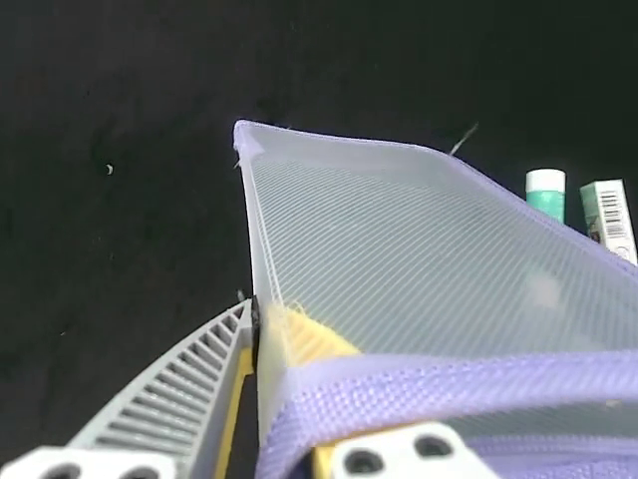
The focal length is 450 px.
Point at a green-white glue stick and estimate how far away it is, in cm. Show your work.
Pixel: (545, 184)
Edges: (545, 169), (545, 212)
Size in the image = 212 - 169 = 43 px
True size ≈ 2.5 cm
Distance = focal length * true size / size in the image = 450 * 2.5 / 43 = 26.2 cm
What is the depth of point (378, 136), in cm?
27.6
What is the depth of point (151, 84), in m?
0.285
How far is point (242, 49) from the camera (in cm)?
28.5
